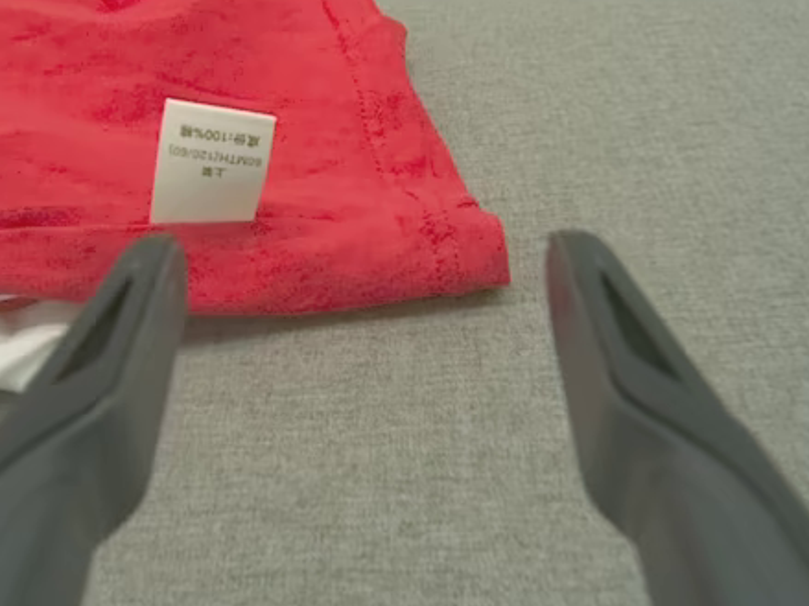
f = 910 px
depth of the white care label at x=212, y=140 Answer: around 0.208 meters
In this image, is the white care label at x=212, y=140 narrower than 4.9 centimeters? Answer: yes
